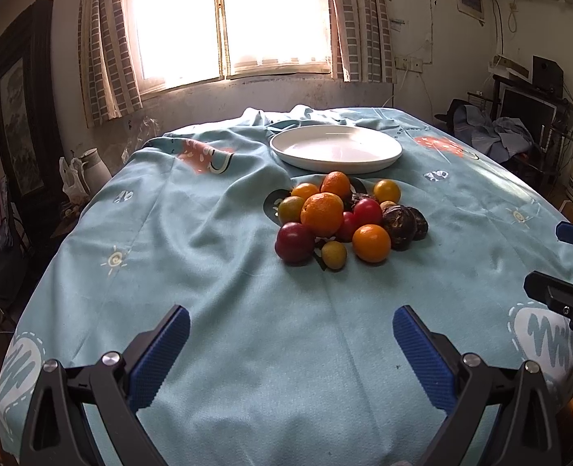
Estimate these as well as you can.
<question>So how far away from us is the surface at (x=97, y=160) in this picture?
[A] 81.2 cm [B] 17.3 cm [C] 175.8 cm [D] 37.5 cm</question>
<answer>A</answer>
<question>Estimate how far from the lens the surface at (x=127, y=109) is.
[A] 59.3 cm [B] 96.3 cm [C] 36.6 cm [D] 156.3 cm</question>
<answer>B</answer>
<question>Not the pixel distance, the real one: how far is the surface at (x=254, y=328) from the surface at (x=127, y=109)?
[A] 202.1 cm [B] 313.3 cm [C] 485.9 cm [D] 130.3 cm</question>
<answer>D</answer>
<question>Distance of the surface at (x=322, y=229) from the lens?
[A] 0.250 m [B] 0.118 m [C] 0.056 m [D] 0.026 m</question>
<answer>A</answer>
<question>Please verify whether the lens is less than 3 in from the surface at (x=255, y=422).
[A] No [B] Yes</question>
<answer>A</answer>
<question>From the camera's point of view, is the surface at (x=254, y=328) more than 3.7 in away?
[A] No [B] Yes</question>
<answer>B</answer>
